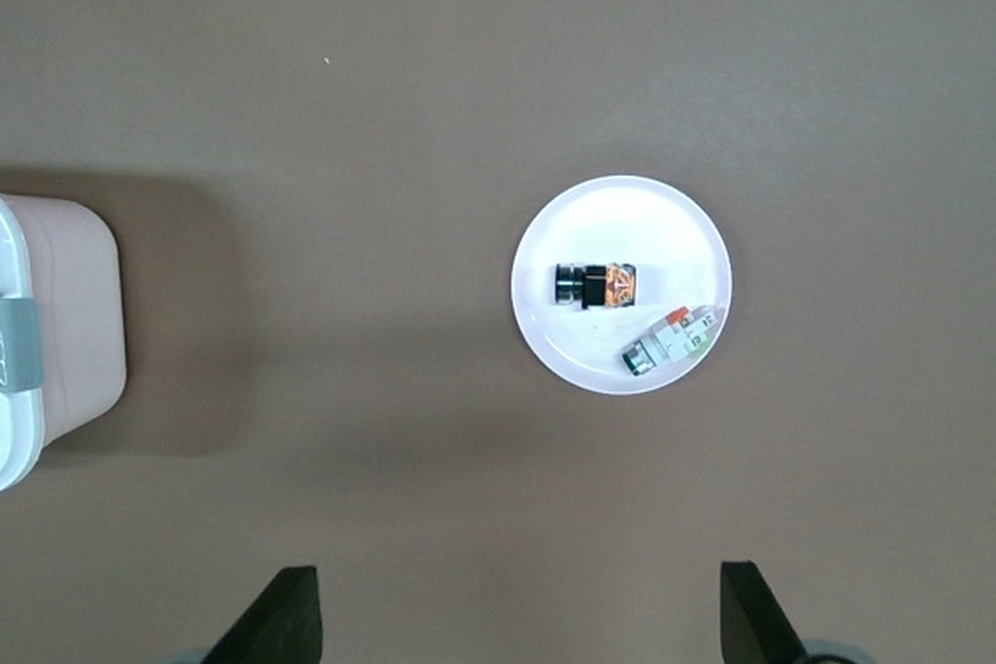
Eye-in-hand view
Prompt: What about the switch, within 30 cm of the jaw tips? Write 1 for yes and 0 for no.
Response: 0

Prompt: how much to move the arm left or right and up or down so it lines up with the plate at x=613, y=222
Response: 5.7 cm right, 10.2 cm up

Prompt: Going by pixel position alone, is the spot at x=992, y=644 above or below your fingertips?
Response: below

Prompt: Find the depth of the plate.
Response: about 57.6 cm

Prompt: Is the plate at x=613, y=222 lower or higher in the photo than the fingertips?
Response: higher

